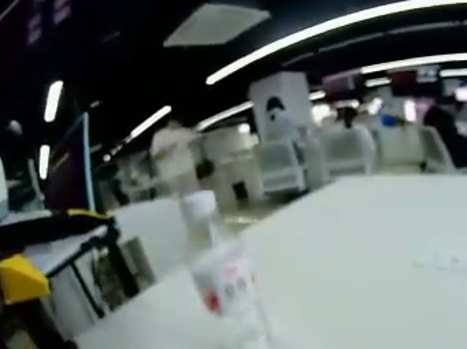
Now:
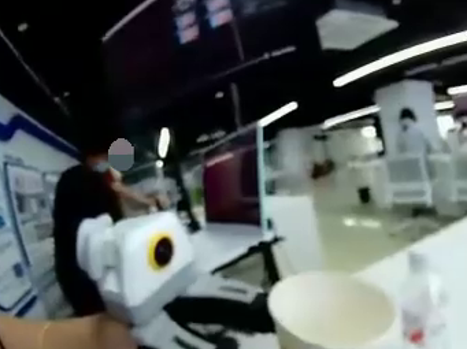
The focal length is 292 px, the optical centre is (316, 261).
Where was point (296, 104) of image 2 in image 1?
[169, 108]
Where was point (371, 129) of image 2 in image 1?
[246, 124]
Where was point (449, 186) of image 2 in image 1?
[321, 168]
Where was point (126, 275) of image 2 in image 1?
moved
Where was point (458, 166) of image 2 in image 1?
[327, 146]
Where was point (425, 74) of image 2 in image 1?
[300, 65]
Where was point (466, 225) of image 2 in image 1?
[321, 194]
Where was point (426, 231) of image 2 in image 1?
hidden
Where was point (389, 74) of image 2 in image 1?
[263, 67]
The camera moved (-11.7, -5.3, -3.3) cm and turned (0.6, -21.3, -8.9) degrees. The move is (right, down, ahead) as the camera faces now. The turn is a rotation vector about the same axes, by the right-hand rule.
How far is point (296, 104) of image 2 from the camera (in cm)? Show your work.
In image 1: (169, 108)
Lens distortion: too large to triangulate
Depth: about 508.2 cm
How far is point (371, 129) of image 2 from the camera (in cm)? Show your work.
In image 1: (246, 124)
Lens distortion: too large to triangulate
Depth: about 495.4 cm
